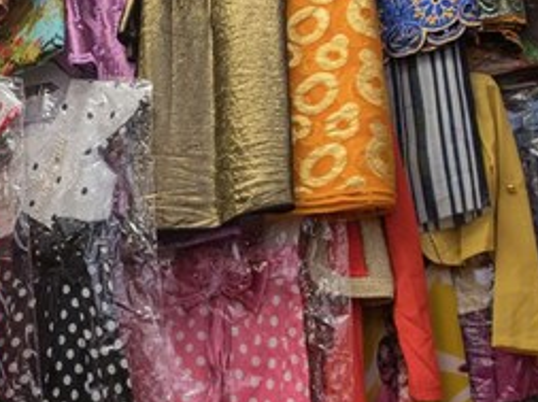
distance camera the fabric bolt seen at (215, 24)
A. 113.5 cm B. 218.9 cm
B

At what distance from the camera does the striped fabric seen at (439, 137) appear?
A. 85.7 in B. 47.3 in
A

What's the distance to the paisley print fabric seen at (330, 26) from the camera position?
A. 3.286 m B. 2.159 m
B

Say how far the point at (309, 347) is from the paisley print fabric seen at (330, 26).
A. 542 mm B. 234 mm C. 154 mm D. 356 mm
A

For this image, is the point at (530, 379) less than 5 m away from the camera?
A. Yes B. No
A

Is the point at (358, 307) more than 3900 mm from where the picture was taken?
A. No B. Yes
A

